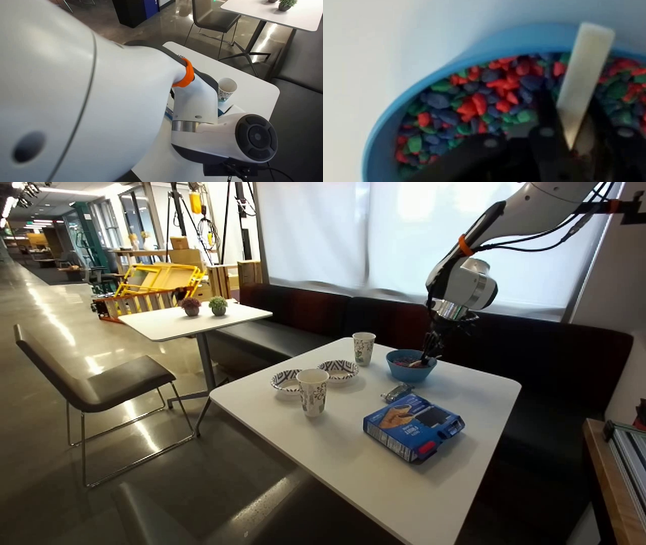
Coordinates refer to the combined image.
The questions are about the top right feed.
From where the picture was taken, the pale stick at 587,61 is about 13.4 cm away.
Measured from the camera, point 415,166 is 20.5 cm away.
The image puts point 535,84 at a depth of 17.7 cm.
From where the picture was taken, point 573,169 is about 10.1 cm away.
Measured from the camera, point 445,163 is 11.1 cm away.
distance from point 415,166 to the pale stick at 587,61 is roughly 11.2 cm
The image puts point 407,162 at a depth of 20.7 cm.
Measured from the camera, point 418,75 is 22.8 cm away.
